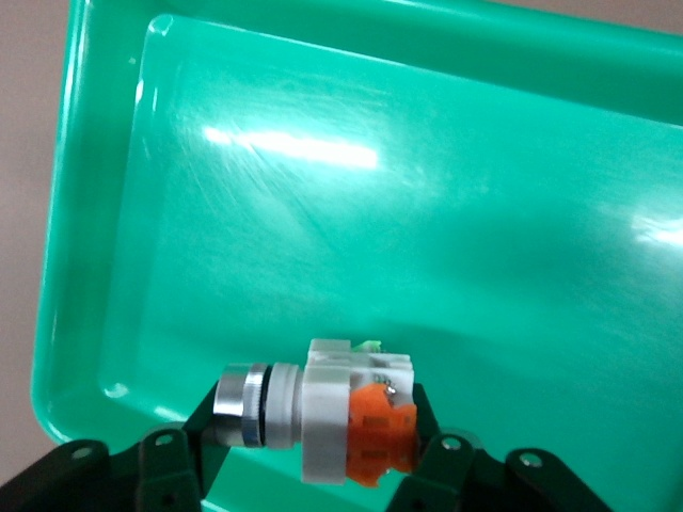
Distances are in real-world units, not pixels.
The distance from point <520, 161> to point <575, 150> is 2.1 cm.
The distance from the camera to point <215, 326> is 21.7 cm.
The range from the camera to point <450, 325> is 18.8 cm.
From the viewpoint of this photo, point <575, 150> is 16.6 cm away.
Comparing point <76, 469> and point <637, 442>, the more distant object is point <637, 442>.
